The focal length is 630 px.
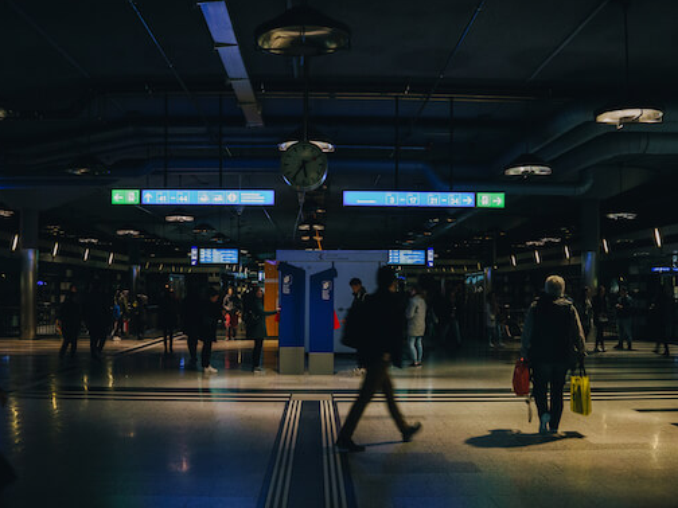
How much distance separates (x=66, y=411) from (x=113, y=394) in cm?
146

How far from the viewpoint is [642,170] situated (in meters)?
18.3

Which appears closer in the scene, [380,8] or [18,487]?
[18,487]

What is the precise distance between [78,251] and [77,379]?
25391mm

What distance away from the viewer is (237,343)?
1986 centimetres

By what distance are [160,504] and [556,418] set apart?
4.41m

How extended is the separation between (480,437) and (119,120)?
32.0 feet

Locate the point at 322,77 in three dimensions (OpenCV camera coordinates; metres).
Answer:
(-0.30, -3.09, 11.12)

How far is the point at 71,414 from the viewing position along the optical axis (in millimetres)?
7941

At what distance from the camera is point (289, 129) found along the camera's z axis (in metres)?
13.7

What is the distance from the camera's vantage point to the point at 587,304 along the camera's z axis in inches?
656

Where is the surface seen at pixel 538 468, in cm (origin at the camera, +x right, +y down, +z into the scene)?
(178, 192, 568)

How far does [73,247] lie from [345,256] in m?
24.0

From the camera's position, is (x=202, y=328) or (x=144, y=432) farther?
(x=202, y=328)

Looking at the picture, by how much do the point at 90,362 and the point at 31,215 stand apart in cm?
1009

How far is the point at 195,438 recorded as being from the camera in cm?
665

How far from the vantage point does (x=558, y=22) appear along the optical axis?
29.0 ft

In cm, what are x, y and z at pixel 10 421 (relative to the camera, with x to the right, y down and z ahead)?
(-392, 200, 745)

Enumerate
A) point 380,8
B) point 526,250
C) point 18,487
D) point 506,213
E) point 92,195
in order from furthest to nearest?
1. point 526,250
2. point 506,213
3. point 92,195
4. point 380,8
5. point 18,487

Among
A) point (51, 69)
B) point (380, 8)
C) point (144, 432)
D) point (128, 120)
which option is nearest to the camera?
point (144, 432)

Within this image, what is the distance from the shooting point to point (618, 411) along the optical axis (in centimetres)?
845

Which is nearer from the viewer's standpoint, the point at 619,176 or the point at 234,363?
the point at 234,363

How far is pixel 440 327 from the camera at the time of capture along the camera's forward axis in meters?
20.1
